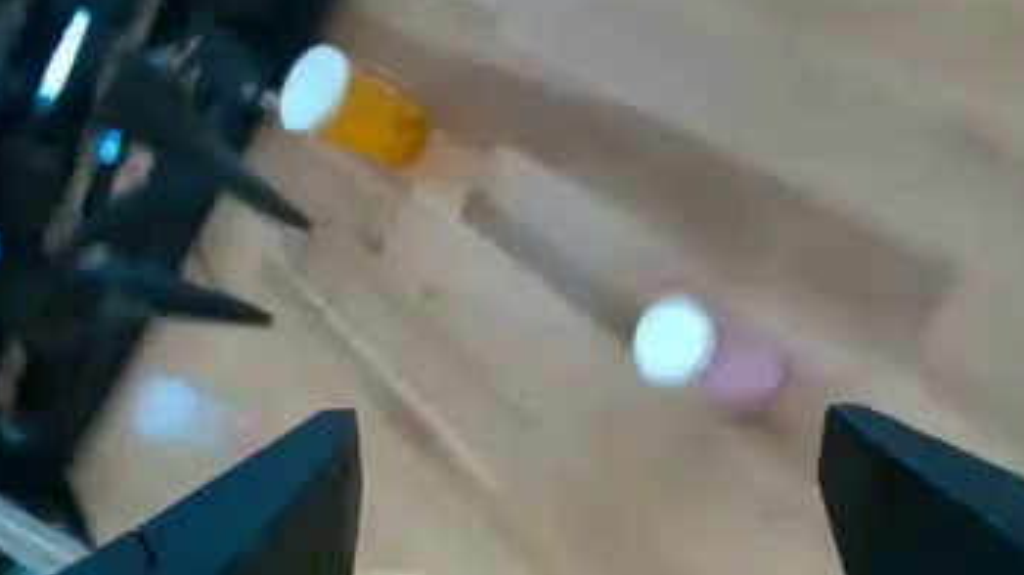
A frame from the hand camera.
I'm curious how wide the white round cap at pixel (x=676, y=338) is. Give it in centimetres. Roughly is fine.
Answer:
About 3 centimetres, judging by the image.
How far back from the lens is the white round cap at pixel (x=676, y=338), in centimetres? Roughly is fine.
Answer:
Maybe 30 centimetres.
